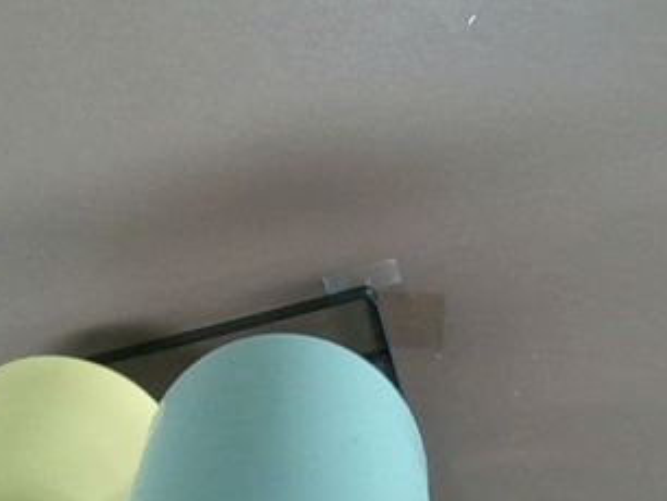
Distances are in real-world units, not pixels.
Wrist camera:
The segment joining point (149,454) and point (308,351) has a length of 1.6 inches.
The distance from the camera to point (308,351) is 7.4 inches.
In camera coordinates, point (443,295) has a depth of 13.4 inches.
